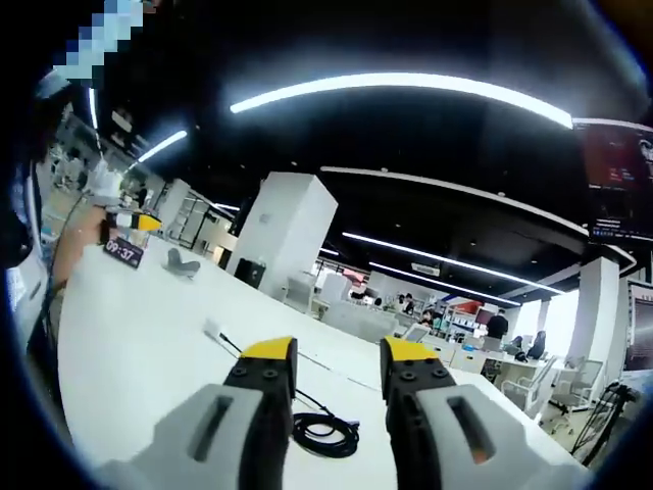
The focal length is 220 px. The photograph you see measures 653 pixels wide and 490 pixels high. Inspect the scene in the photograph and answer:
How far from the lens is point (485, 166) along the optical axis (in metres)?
2.061

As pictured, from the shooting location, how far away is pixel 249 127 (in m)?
2.883

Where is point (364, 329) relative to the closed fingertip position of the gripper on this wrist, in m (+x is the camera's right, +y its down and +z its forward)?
(0.149, 0.444, 1.099)

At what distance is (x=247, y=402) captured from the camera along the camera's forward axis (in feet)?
0.173

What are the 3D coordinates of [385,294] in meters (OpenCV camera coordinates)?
(1.146, 1.174, 5.084)

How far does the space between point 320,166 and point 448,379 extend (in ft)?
11.844

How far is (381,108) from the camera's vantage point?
2.004m

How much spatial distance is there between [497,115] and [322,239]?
3517 millimetres

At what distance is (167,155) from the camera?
4295 millimetres

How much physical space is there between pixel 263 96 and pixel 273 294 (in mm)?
2764

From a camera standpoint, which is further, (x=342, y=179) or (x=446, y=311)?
(x=446, y=311)

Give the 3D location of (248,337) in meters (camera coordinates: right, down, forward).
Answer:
(-0.236, 0.239, 0.495)

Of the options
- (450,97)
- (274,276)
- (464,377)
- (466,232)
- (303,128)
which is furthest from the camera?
(466,232)

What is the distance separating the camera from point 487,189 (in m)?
2.354

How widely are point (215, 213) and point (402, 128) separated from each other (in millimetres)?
5685

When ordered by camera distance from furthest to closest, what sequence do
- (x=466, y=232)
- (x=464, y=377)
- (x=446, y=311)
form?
1. (x=446, y=311)
2. (x=466, y=232)
3. (x=464, y=377)

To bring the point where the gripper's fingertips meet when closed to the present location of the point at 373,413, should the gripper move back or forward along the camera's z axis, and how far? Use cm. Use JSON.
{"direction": "forward", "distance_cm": 18.3}

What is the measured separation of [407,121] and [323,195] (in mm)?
2131

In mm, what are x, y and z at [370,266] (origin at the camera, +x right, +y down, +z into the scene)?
(801, 503, 5223)

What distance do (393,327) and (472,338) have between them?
2.309 metres

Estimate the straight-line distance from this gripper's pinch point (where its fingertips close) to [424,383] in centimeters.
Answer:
6.7

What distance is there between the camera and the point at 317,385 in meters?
0.377

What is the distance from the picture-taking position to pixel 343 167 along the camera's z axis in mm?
3205

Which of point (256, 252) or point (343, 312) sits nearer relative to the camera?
point (343, 312)

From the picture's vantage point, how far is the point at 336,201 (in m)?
4.246

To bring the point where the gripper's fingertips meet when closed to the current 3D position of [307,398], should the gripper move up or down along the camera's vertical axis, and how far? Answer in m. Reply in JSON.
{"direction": "down", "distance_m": 0.213}

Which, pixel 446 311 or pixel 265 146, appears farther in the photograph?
pixel 446 311
